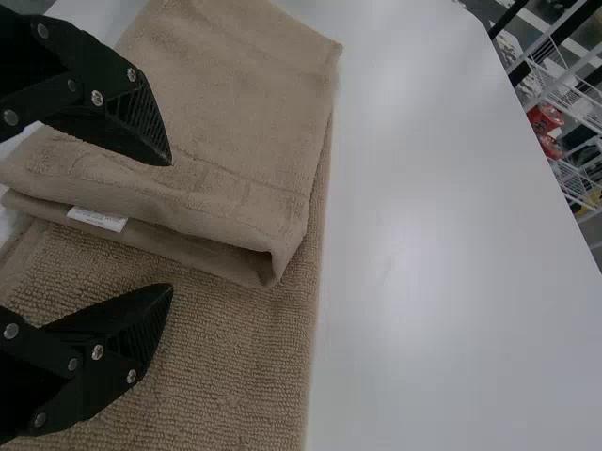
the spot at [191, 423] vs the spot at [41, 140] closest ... the spot at [191, 423]
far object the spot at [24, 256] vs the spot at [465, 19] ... the spot at [465, 19]
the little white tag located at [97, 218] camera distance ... 20 cm
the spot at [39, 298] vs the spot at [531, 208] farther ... the spot at [531, 208]
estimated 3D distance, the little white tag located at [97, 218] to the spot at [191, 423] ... 12 cm
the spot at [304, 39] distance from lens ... 39 cm
